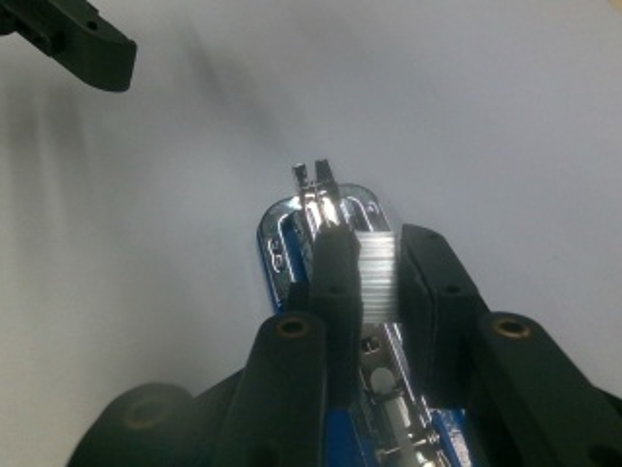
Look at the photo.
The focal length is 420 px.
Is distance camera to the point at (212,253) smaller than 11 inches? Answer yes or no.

Yes.

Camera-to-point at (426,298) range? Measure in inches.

2.9 inches.

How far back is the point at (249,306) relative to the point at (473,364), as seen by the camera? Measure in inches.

4.4 inches.

